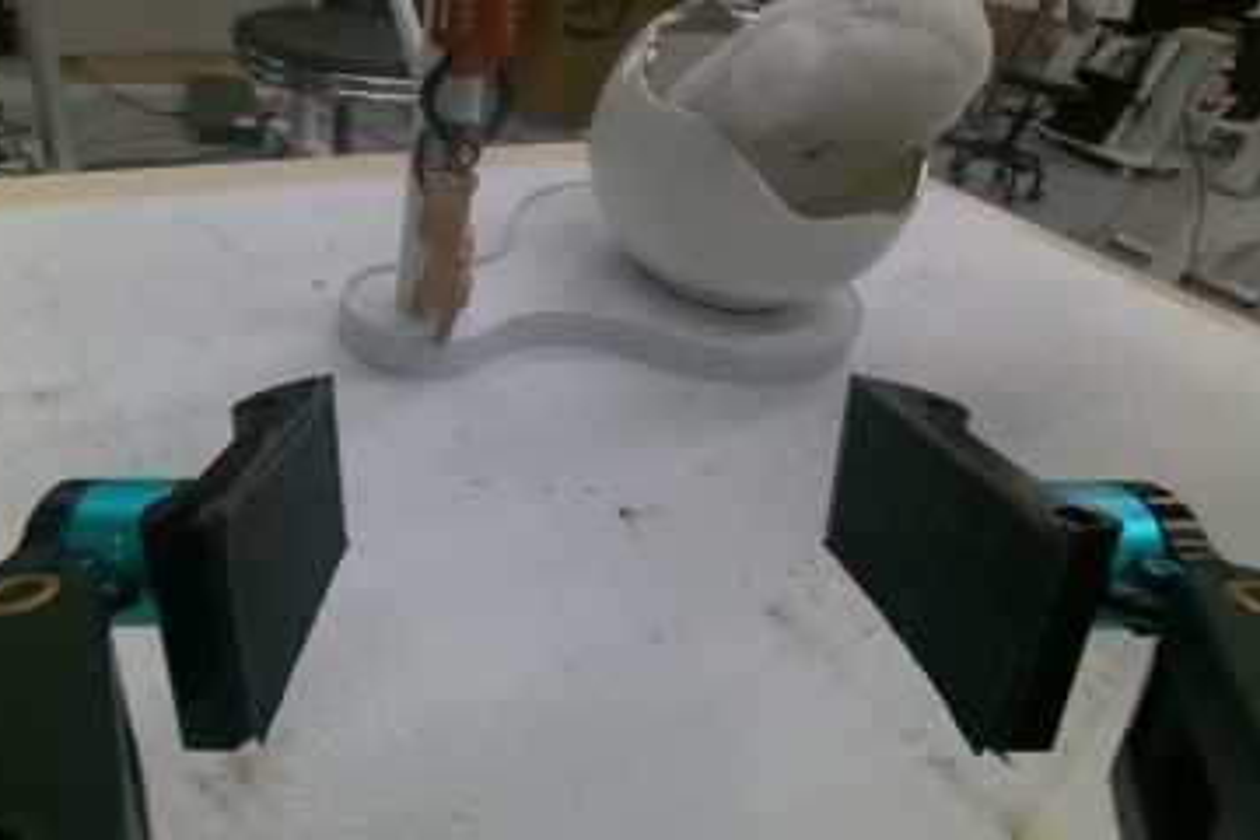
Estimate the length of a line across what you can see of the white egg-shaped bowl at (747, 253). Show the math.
Physical span ≈ 12.5 cm
Edge pixels: (609, 78), (861, 272)
Span in the image = sqrt((861 - 609)^2 + (272 - 78)^2) = 318 px
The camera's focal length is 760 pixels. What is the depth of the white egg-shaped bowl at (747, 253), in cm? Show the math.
Distance from the camera = focal length * physical span / span in the image = 760 * 12.5 / 318 = 29.9 cm
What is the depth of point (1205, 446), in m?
0.345
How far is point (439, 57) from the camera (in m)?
0.223
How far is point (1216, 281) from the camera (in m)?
2.576
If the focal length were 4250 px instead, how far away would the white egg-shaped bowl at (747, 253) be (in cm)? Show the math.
Distance from the camera = focal length * physical span / span in the image = 4250 * 12.5 / 318 = 167.1 cm
